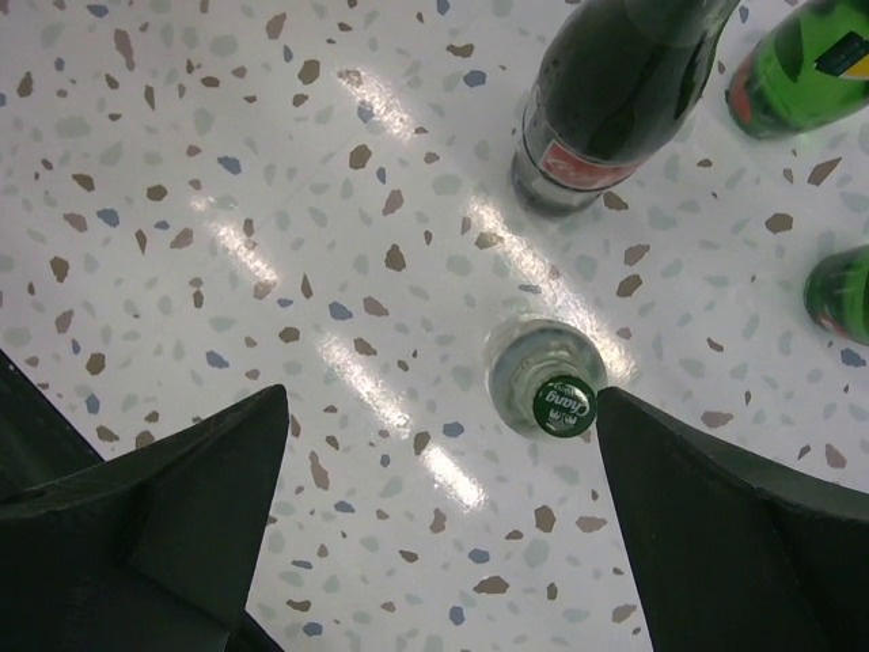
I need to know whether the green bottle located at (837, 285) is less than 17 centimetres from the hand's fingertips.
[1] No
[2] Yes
[1]
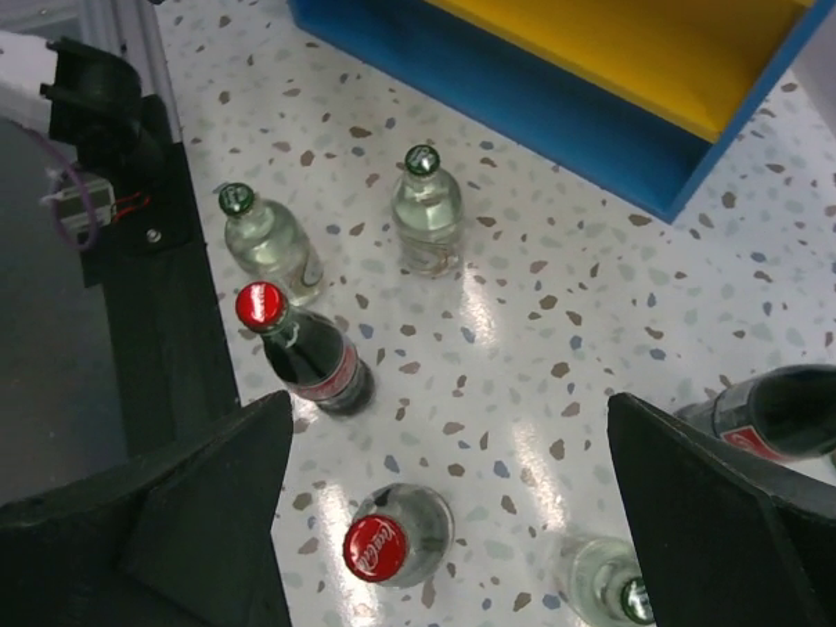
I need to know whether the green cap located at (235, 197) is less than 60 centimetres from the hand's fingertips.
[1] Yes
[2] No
[1]
